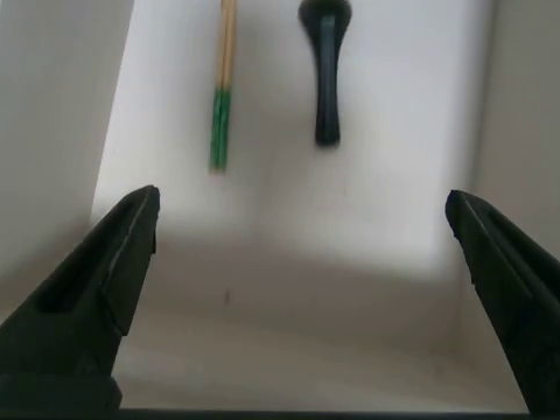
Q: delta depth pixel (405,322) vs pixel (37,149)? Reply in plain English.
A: Along the viewing axis, pixel (405,322) lies beyond pixel (37,149) by 7.7cm.
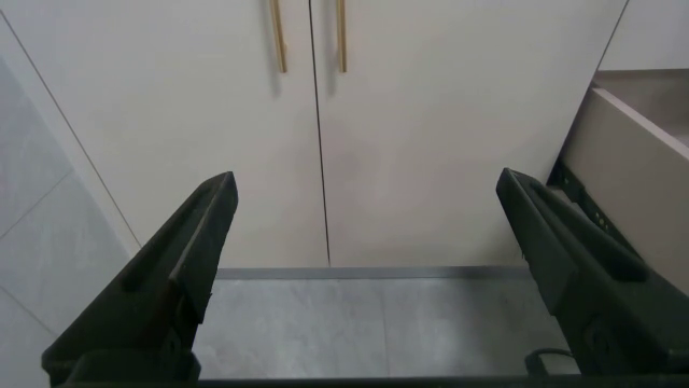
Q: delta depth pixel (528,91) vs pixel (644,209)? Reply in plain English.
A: Along the viewing axis, pixel (528,91) lies beyond pixel (644,209) by 6.9cm.
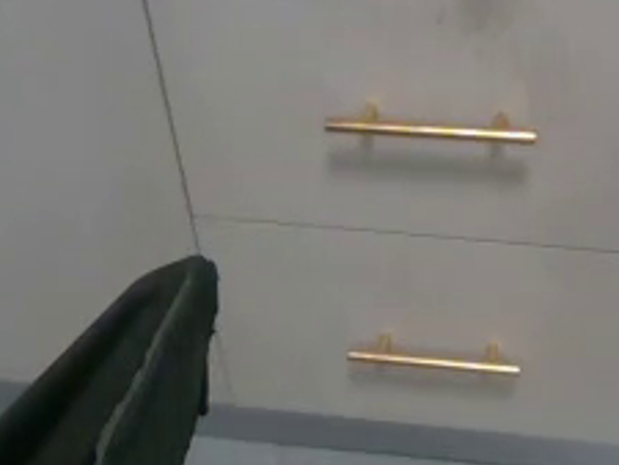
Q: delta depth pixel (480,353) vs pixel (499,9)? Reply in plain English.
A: Along the viewing axis, pixel (480,353) lies beyond pixel (499,9) by 19.2cm.
